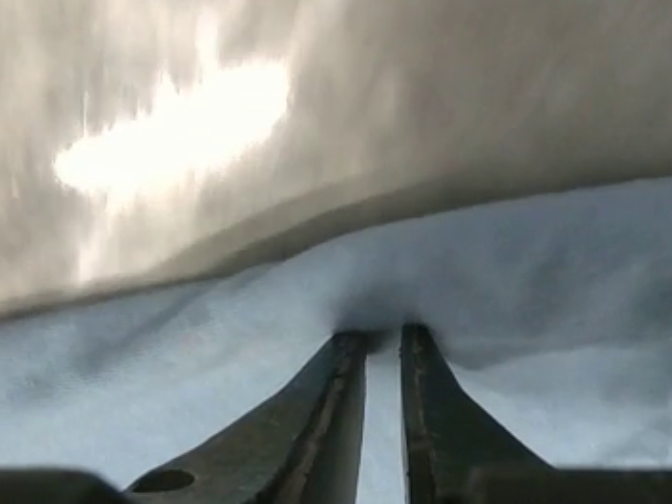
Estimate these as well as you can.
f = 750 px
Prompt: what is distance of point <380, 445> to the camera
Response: 16.6 centimeters

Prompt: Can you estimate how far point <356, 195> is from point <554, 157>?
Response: 3.4 centimeters

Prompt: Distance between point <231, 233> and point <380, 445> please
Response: 6.2 centimeters

